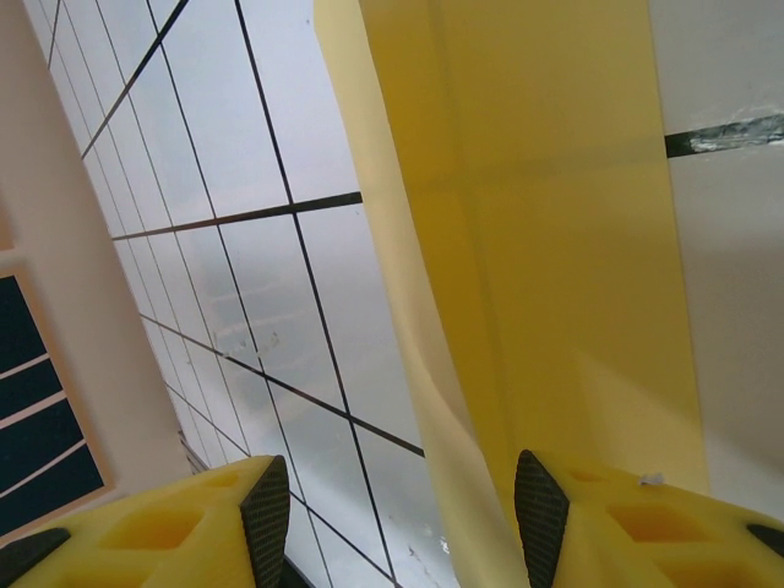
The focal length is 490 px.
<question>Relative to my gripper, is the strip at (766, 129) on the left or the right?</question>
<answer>right</answer>
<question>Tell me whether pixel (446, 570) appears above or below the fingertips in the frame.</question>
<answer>below</answer>
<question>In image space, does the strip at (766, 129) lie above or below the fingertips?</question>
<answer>above</answer>
